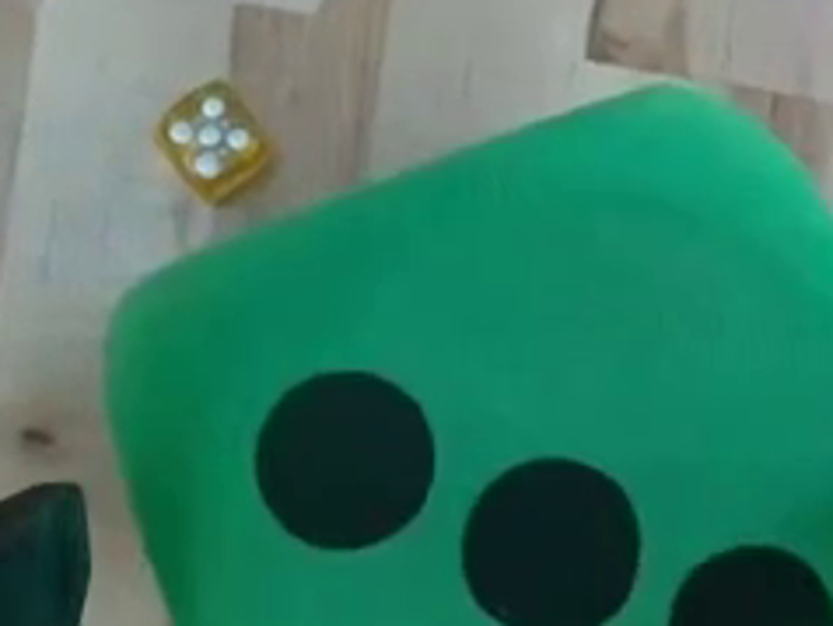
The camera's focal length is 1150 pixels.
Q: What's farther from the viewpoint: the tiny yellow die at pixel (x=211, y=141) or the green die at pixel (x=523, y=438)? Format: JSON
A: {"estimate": "tiny yellow die"}
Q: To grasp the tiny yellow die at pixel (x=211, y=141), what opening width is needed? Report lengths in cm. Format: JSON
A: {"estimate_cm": 1.5}
